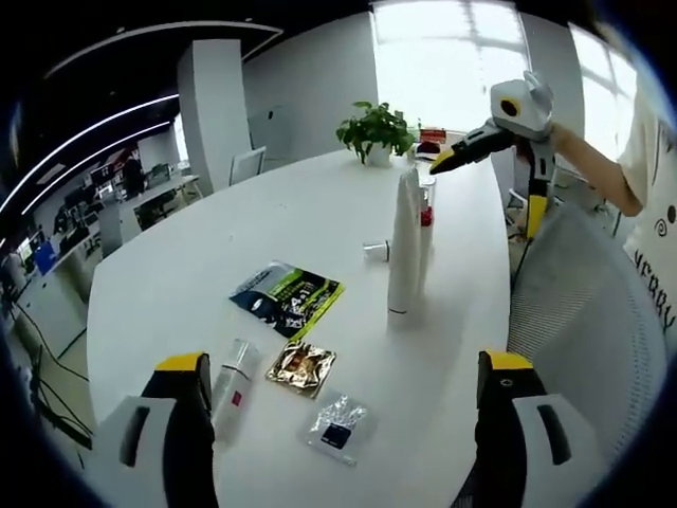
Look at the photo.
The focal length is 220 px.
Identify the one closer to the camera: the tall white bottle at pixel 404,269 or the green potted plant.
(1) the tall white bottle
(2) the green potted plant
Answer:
(1)
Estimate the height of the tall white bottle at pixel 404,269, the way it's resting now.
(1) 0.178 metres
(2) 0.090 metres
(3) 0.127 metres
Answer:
(1)
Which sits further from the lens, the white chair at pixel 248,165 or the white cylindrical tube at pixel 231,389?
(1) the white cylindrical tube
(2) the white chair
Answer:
(2)
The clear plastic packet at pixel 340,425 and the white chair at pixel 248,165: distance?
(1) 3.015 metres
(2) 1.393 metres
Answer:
(2)
